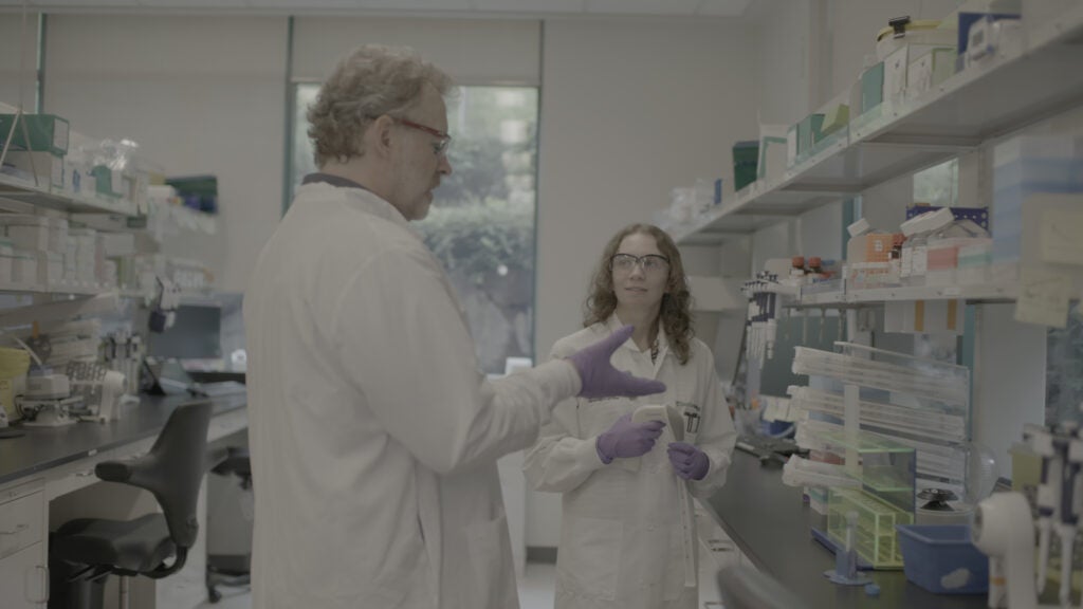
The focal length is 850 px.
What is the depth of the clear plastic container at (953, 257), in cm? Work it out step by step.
Edges: (957, 220), (957, 284)
Actual size ≈ 11.8 cm
Apparent size = 284 − 220 = 64 px
Depth = focal length × actual size / apparent size = 850 × 11.8 / 64 = 156.7 cm
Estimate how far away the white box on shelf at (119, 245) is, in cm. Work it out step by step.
Edges: (102, 244), (135, 244)
Actual size ≈ 16.8 cm
Apparent size = 135 − 102 = 33 px
Depth = focal length × actual size / apparent size = 850 × 16.8 / 33 = 432.7 cm
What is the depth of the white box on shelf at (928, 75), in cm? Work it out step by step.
Edges: (906, 85), (956, 53)
Actual size ≈ 11.3 cm
Apparent size = √((956 − 906)² + (85 − 53)²) = 59 px
Depth = focal length × actual size / apparent size = 850 × 11.3 / 59 = 162.8 cm
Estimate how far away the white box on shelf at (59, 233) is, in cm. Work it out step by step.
Edges: (59, 218), (59, 253)
Actual size ≈ 13.9 cm
Apparent size = 253 − 218 = 35 px
Depth = focal length × actual size / apparent size = 850 × 13.9 / 35 = 337.6 cm
